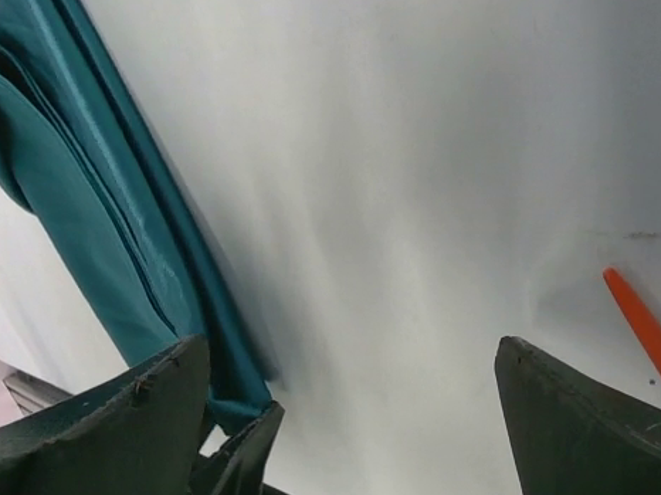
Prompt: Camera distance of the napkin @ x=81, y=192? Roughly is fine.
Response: 323 mm

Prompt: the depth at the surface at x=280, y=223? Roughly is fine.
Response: 222 mm

